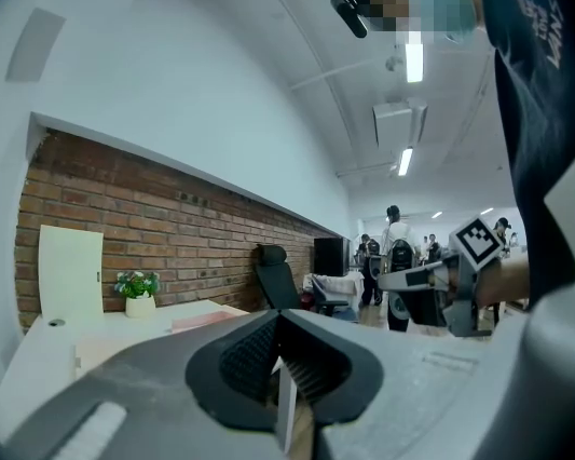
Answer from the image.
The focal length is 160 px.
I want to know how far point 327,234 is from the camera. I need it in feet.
9
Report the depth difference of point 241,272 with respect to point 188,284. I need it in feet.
1
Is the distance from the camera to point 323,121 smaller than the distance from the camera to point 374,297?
Yes
